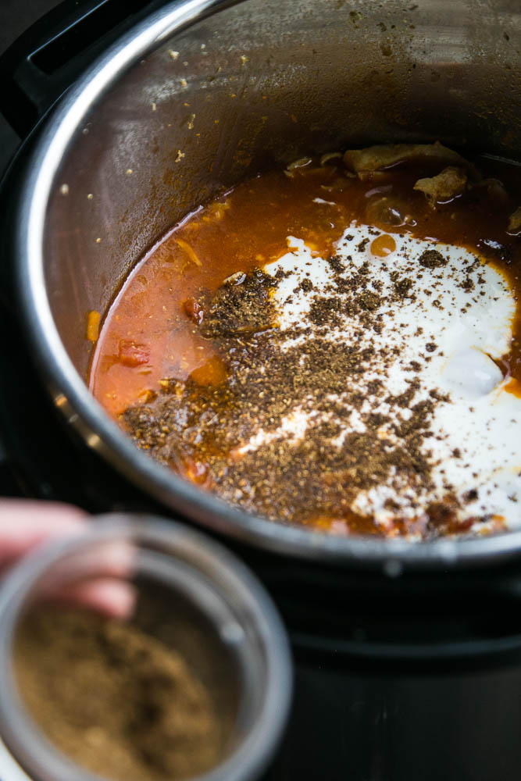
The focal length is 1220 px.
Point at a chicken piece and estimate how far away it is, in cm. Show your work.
Pixel: (400, 155)
Edge pixels: (344, 157), (467, 160)
Apparent size = √((467 − 344)² + (160 − 157)²) = 123 px
Physical size ≈ 5.5 cm
Distance from the camera = focal length × physical size ÷ apparent size = 1220 × 5.5 ÷ 123 = 54.6 cm
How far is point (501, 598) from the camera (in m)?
0.349
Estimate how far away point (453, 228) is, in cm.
51.8
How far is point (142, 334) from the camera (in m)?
0.488
